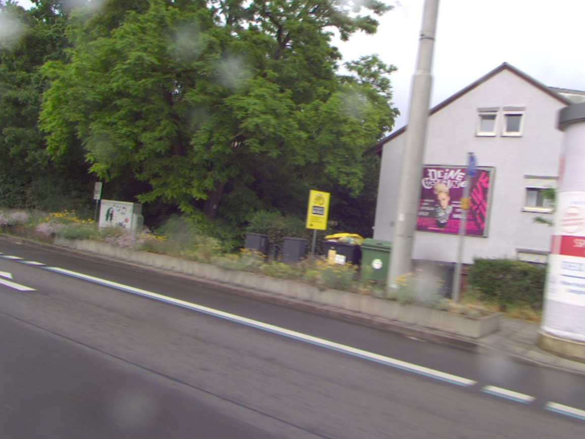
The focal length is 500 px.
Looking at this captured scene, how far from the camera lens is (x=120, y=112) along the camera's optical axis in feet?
59.7

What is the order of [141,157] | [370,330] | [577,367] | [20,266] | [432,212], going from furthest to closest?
1. [432,212]
2. [141,157]
3. [20,266]
4. [370,330]
5. [577,367]

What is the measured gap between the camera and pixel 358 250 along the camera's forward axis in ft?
49.2

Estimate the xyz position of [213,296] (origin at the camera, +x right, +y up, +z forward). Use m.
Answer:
(-1.62, -1.56, 10.60)

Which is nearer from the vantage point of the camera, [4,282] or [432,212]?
[4,282]

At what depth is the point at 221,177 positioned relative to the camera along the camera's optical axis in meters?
18.5

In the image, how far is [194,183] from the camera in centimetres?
2039

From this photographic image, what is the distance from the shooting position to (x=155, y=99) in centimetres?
1808

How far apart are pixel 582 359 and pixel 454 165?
1303cm

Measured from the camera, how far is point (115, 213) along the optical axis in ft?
74.9

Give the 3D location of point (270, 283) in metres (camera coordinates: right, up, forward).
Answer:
(-0.48, -1.41, 11.40)

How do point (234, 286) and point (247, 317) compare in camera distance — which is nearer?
point (247, 317)

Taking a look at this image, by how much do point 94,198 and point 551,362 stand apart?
2106cm

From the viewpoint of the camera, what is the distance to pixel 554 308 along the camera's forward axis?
8370mm

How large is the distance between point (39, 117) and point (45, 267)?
13193mm

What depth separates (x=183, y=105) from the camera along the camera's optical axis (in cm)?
1808

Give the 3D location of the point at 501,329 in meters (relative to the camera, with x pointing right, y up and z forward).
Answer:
(4.27, -2.15, 9.85)

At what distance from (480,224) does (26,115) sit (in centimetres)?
1950

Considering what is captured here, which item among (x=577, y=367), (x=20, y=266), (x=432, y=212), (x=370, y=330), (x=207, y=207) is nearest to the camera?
(x=577, y=367)

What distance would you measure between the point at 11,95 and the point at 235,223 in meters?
10.9

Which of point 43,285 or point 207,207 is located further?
point 207,207

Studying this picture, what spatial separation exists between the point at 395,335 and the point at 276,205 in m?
16.0

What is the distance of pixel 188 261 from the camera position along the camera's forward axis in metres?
13.2
